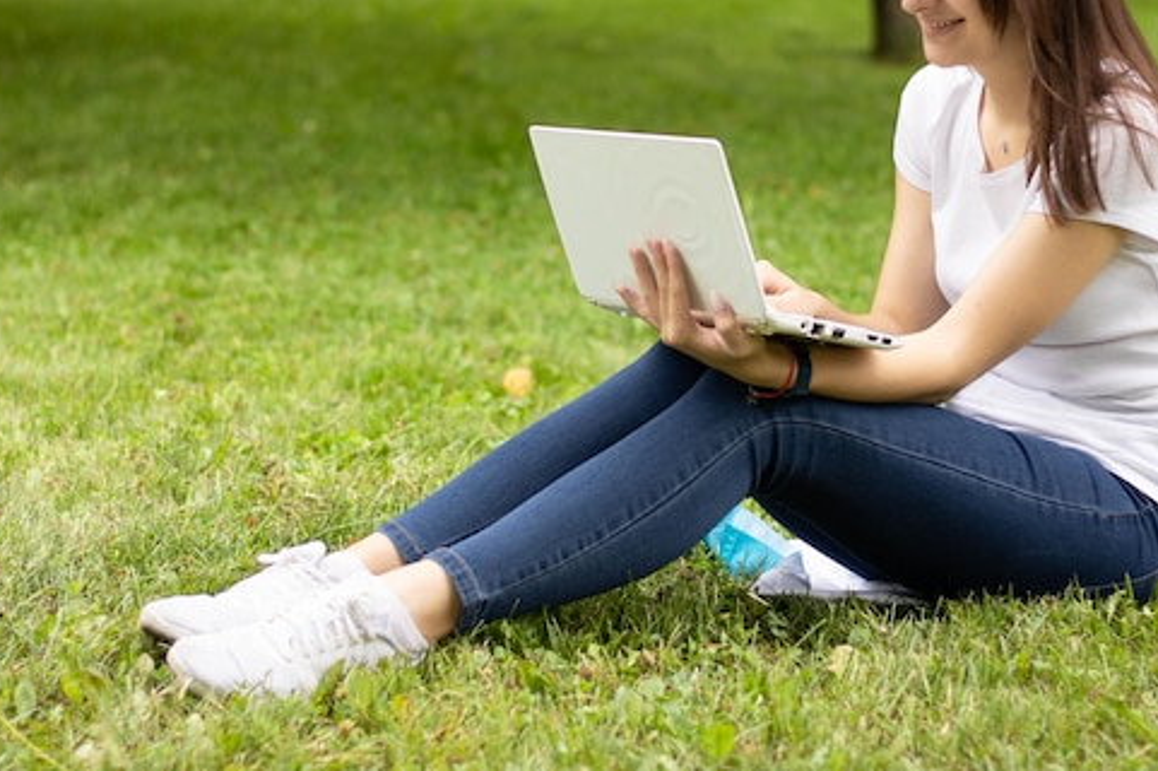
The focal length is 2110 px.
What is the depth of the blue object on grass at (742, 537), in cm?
376.8
